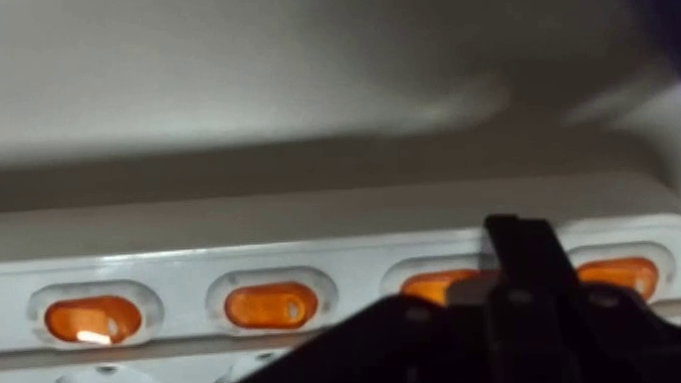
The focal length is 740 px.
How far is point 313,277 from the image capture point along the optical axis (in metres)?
0.178

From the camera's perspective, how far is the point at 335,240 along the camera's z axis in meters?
0.174

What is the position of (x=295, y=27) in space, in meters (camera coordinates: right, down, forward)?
(-0.011, -0.042, 0.189)

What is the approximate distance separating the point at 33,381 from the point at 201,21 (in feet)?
0.318

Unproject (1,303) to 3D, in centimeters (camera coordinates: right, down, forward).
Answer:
(-7.9, 2.6, 17.9)

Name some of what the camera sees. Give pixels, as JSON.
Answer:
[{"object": "end switch", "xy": [619, 274]}]

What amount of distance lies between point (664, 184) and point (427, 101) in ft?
0.245

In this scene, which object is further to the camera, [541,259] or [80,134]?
[80,134]

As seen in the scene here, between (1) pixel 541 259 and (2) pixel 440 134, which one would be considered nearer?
(1) pixel 541 259

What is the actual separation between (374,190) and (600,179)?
62 millimetres

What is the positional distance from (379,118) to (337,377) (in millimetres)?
106

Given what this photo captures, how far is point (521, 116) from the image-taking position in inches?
7.83

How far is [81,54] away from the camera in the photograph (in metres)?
0.191

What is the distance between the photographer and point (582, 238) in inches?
6.87

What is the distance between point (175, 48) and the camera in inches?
7.50

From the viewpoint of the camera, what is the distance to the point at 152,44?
0.623 ft

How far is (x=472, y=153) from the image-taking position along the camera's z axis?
20.3 centimetres
